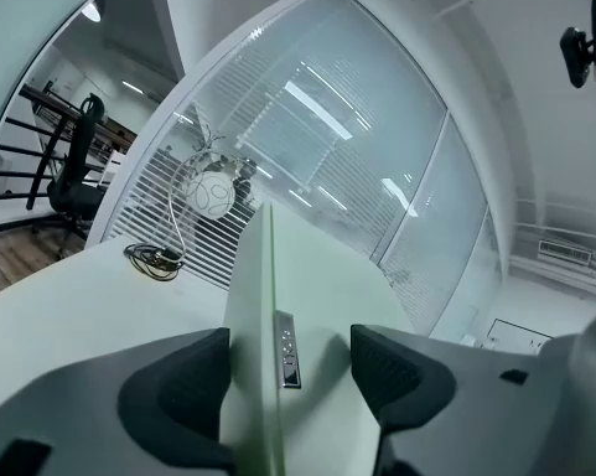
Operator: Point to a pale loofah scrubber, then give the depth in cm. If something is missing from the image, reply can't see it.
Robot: can't see it
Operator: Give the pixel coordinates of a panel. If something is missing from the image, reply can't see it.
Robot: (315, 283)
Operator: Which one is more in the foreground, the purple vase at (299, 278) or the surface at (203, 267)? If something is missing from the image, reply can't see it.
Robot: can't see it
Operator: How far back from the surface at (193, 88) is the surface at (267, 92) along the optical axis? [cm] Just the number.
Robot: 10.3
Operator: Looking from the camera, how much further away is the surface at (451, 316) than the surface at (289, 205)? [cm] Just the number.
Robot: 71.0
